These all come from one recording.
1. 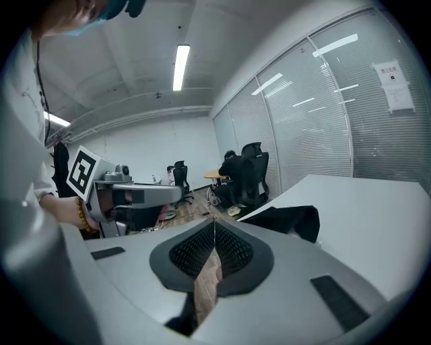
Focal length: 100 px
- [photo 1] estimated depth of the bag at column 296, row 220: 24 cm
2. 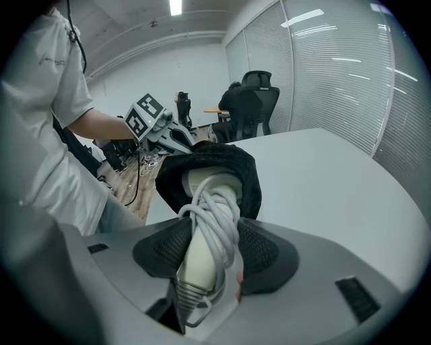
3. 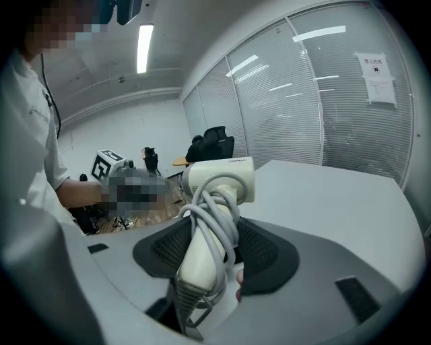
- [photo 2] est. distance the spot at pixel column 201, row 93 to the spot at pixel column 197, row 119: 81 cm
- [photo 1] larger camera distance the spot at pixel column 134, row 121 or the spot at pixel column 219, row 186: the spot at pixel column 134, row 121
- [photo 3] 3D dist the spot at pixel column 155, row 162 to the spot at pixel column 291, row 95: 290 cm
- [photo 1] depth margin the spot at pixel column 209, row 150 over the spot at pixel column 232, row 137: 95 cm
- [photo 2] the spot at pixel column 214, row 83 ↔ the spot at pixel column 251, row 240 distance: 358 cm
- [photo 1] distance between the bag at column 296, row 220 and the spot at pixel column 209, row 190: 216 cm
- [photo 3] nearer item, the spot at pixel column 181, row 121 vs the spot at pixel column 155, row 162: the spot at pixel column 155, row 162
